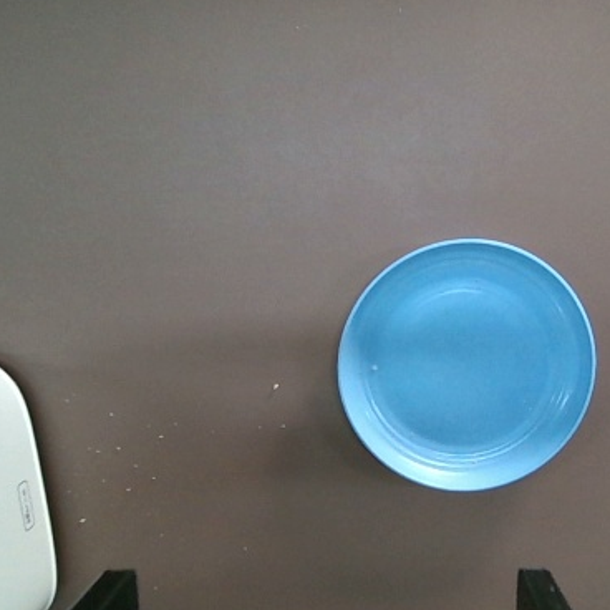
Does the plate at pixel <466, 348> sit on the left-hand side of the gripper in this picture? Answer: No.
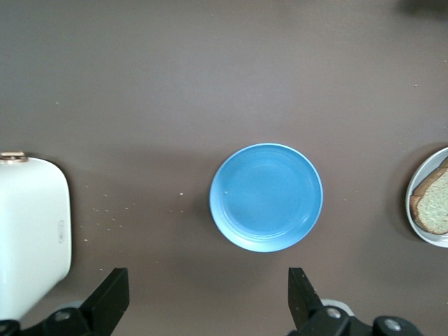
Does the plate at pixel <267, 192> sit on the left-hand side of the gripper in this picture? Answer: No.
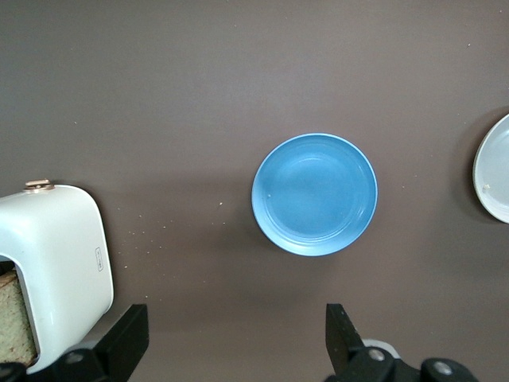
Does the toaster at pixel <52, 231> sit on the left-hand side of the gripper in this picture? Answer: Yes.
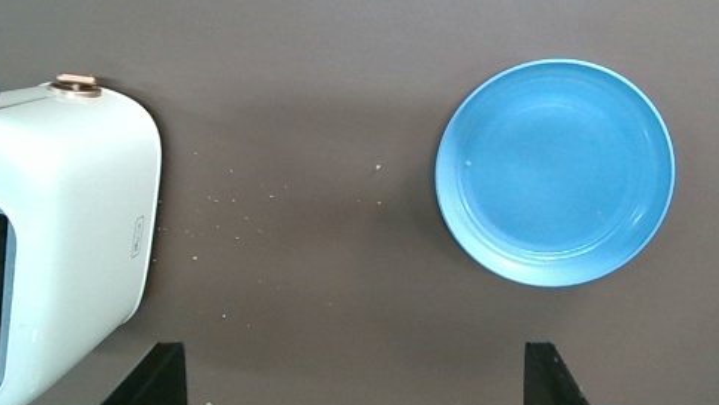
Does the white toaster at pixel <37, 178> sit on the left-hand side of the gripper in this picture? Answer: Yes.
